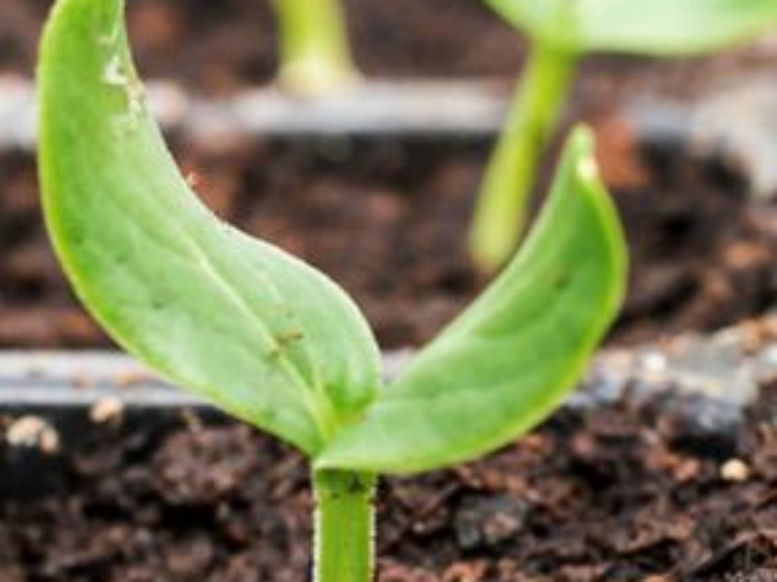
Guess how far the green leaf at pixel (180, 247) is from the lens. 222 millimeters
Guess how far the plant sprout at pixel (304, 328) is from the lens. 223 millimeters
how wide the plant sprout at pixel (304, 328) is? 37 millimeters
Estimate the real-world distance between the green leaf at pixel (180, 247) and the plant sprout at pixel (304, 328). 10 millimeters
